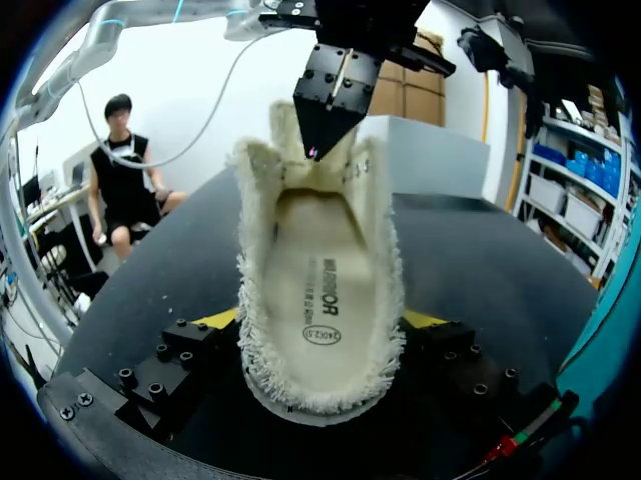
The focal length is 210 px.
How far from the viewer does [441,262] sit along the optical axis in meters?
0.185

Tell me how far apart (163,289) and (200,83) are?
1727mm

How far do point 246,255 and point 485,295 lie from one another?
0.626 ft

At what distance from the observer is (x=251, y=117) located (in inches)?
50.91

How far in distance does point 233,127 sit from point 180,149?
0.503 meters

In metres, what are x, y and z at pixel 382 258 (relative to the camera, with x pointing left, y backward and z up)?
(-0.031, -0.104, -0.011)

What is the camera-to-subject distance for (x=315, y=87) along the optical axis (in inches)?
4.22

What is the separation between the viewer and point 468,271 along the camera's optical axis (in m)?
0.172

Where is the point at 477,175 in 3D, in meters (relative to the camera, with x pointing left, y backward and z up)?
(-0.364, -0.380, 0.143)

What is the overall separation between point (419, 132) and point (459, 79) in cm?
175.6

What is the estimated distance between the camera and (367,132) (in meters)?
0.405

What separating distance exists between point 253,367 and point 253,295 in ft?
0.108

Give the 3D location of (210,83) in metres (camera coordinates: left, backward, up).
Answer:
(0.819, -1.113, 1.146)

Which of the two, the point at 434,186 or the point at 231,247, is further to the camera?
the point at 434,186

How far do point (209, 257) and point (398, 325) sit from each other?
16.8 centimetres

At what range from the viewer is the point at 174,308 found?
4.75 inches

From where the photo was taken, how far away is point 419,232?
241 millimetres

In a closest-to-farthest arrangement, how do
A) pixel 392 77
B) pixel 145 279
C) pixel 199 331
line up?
pixel 199 331
pixel 145 279
pixel 392 77

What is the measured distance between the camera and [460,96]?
48.08 inches

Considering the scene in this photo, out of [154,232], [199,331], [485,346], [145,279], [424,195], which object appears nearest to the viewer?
[199,331]

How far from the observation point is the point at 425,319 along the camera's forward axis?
8.6 centimetres

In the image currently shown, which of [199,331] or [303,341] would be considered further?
[303,341]

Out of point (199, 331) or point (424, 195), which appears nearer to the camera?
point (199, 331)
